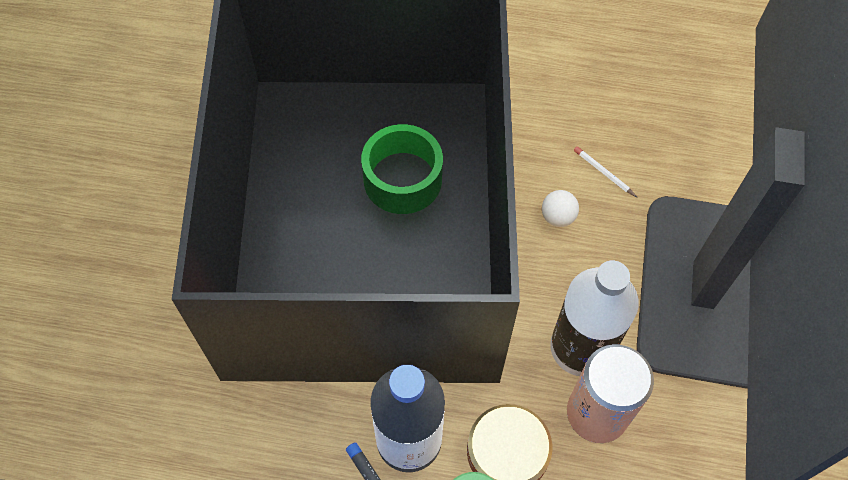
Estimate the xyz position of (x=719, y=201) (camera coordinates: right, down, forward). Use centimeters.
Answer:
(35.0, -4.6, 109.4)

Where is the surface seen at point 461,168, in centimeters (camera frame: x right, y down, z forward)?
(4.5, -8.6, 110.9)

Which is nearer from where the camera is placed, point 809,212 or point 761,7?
point 809,212

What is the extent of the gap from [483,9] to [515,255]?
35.8cm

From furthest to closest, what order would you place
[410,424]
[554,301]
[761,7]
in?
[761,7], [554,301], [410,424]

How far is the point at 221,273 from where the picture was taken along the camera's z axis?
96.0 cm

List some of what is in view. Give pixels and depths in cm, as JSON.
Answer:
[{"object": "can", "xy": [509, 444], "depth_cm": 92.5}]

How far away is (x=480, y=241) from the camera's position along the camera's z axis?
1.065 m

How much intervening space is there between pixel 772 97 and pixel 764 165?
0.142 m

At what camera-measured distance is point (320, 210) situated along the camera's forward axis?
1.082 meters

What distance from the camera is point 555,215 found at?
1046 mm

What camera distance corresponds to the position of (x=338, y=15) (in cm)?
105.4

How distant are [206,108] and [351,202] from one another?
249 mm

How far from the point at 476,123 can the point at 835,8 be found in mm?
461

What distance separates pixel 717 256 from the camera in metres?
0.938

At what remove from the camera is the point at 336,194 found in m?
1.092

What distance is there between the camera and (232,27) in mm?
1005

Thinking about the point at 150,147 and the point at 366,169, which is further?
the point at 150,147
